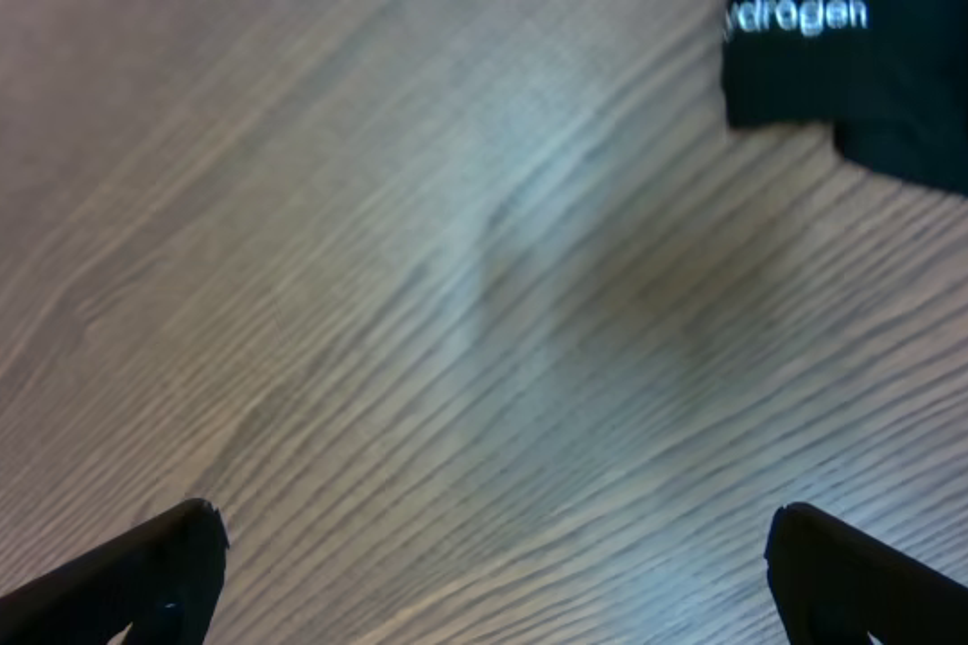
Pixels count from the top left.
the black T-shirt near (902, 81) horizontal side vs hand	right
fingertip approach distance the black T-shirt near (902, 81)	129 millimetres
